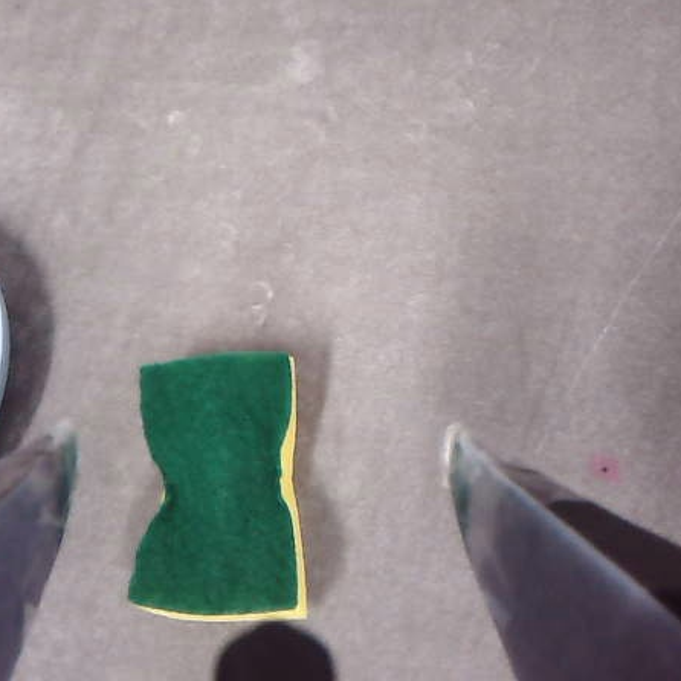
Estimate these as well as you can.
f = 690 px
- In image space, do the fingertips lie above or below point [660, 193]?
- In the image, the fingertips are below point [660, 193].
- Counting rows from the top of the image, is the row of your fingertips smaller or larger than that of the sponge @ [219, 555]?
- The row number is smaller for the fingertips.
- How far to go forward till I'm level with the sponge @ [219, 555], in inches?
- Along the tool axis, the sponge @ [219, 555] sits beyond the tool tip by 3.6 in.
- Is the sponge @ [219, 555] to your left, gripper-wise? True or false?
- true
